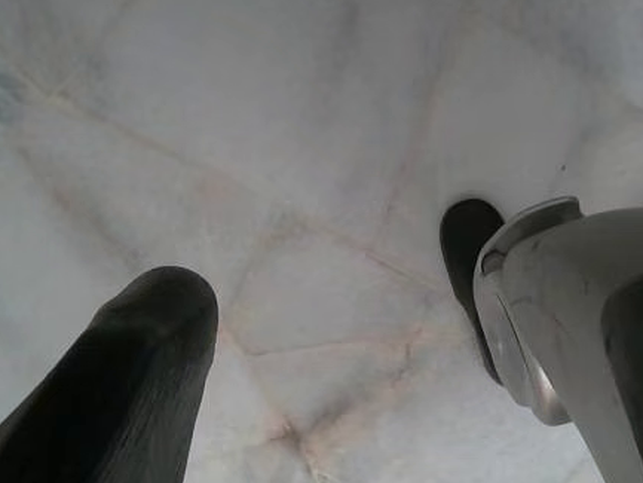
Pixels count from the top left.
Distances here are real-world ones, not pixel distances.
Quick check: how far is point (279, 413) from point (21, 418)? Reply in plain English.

Around 0.578m.

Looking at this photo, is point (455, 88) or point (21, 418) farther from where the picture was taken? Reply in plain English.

Point (455, 88) sits farther back.

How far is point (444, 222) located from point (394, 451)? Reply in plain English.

Roughly 0.238m.

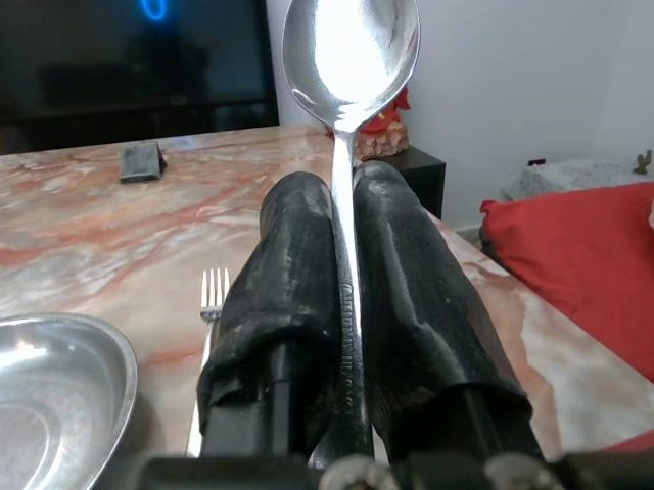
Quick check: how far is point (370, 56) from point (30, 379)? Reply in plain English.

Around 0.286m.

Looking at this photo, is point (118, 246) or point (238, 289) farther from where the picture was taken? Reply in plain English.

Point (118, 246) sits farther back.

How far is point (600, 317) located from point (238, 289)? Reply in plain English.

Roughly 0.693m.

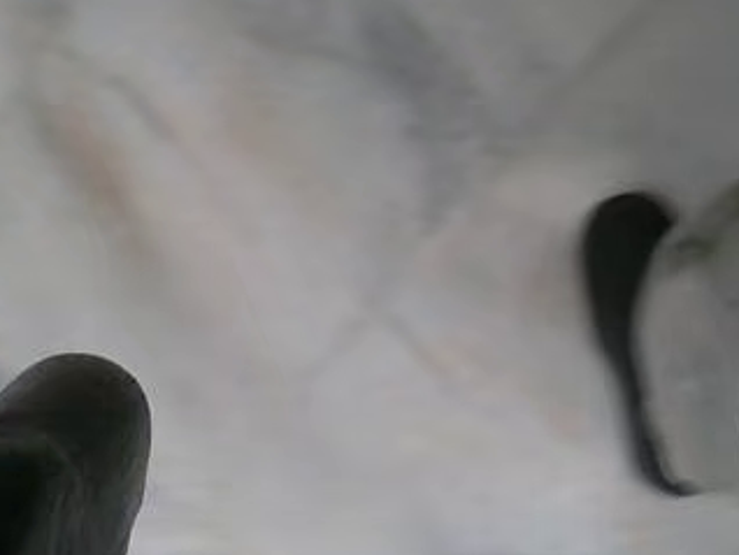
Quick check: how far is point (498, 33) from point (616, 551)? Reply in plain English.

Around 0.335m.

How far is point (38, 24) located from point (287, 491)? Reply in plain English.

Roughly 0.339m.

